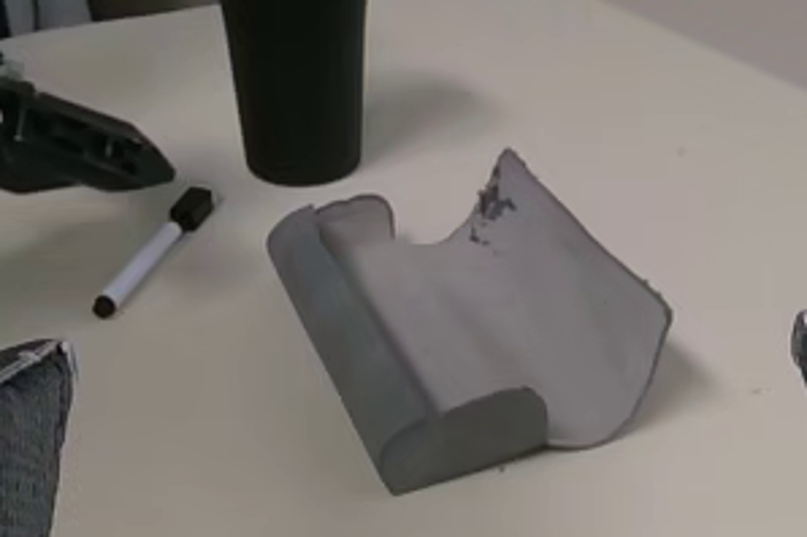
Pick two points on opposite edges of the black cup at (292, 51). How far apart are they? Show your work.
Real size ≈ 6.2 cm
Edge pixels: (231, 51), (361, 51)
Size in the image = 361 - 231 = 130 px
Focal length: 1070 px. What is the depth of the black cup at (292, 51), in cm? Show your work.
Depth = focal length * real size / size in the image = 1070 * 6.2 / 130 = 51.0 cm
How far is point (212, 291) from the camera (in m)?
0.45
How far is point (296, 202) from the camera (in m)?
0.52
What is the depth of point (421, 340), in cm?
40.2
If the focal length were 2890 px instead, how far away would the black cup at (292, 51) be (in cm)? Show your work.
Depth = focal length * real size / size in the image = 2890 * 6.2 / 130 = 137.8 cm
